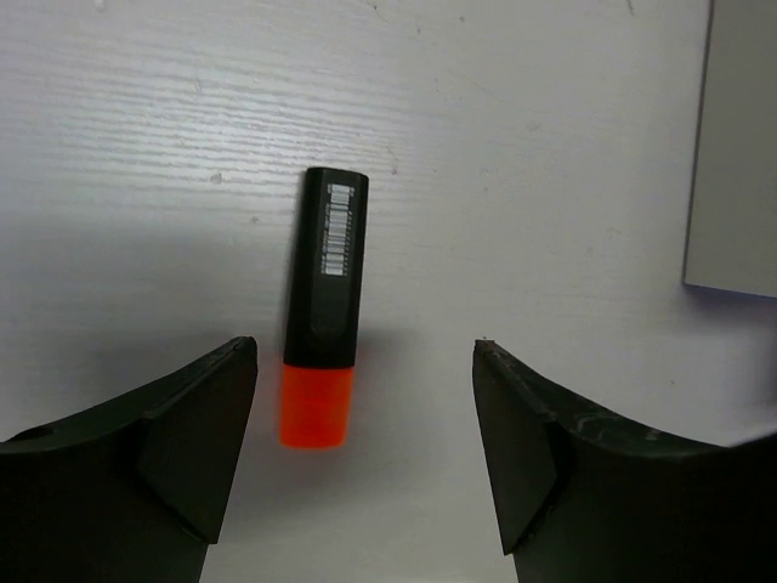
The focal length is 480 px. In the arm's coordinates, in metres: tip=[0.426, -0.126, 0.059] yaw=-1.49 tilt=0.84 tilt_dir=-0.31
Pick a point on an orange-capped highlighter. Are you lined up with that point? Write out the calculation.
Orange-capped highlighter: pixel (322, 324)
Spot straight below the gripper: (335, 332)
Gap right in the picture: about -0.005 m
Gap up in the picture: about 0.003 m
Picture right, in the arm's axes = (cos(yaw), sin(yaw)) = (cos(-1.49), sin(-1.49)) = (0.081, -0.997)
Picture up, in the arm's axes = (-sin(yaw), cos(yaw)) = (0.997, 0.081)
Move = gap right * picture right + gap up * picture up = -0.005 * (0.081, -0.997) + 0.003 * (0.997, 0.081) = (0.003, 0.005) m
Goal = tip + move = (0.426, -0.126) + (0.003, 0.005) = (0.429, -0.121) m
Distance to move = sqrt(0.003^2 + 0.005^2) = 0.006 m
Lined up (within 0.02 m)? 0.006 < 0.02, so yes
